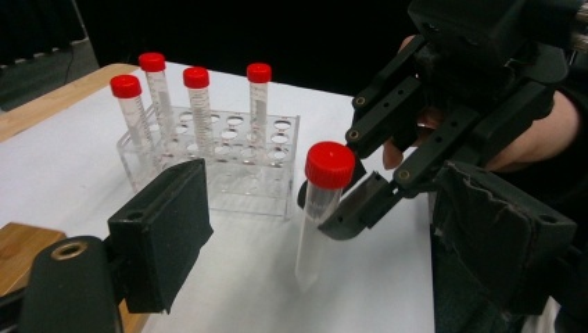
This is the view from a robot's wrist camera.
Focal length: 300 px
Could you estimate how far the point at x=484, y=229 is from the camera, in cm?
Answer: 7
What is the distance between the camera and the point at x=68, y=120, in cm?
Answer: 40
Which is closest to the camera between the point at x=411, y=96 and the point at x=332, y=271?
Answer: point at x=411, y=96
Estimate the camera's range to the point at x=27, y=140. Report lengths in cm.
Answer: 37
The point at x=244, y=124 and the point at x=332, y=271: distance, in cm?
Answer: 16
